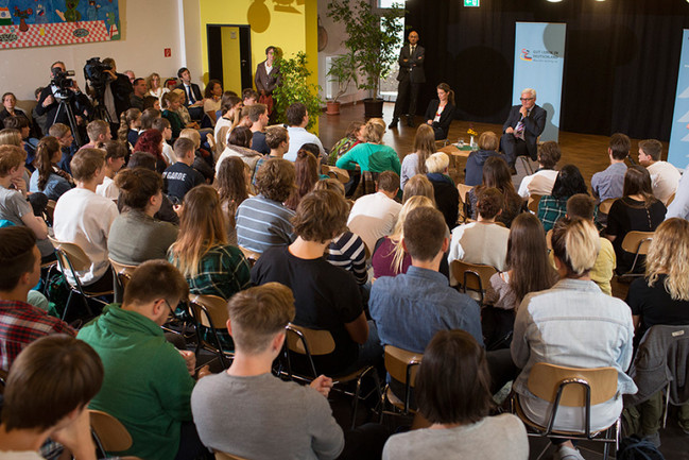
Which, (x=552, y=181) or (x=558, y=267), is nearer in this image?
(x=558, y=267)

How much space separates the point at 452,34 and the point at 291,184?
1055cm

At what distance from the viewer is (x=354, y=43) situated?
42.2 feet

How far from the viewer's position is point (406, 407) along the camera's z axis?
2.98 meters

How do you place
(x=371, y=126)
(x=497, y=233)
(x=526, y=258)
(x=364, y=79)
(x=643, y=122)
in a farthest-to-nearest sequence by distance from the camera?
(x=364, y=79), (x=643, y=122), (x=371, y=126), (x=497, y=233), (x=526, y=258)

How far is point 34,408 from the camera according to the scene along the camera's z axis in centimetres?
172

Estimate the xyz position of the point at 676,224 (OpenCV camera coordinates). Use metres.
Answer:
(1.75, -0.03, 3.30)

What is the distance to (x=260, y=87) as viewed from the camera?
1065cm

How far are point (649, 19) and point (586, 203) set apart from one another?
8.33 metres

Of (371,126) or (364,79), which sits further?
(364,79)

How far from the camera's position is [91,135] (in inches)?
245

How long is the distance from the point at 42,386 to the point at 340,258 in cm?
220

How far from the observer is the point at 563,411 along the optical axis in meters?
2.79

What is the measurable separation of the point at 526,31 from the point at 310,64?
382 centimetres

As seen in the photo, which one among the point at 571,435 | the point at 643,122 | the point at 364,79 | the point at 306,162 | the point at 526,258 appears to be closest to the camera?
the point at 571,435

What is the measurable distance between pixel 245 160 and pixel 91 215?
2.06 meters

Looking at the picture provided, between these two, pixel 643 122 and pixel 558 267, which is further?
pixel 643 122

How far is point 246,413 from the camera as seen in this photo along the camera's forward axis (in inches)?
81.5

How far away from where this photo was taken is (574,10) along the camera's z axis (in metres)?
11.7

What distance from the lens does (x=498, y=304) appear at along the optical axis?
11.6 feet

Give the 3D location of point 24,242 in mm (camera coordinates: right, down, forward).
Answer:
(-1429, 57, 2795)

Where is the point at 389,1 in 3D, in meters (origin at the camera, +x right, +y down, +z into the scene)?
(1.07, -5.49, 15.04)

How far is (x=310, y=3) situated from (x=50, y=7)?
14.4 ft
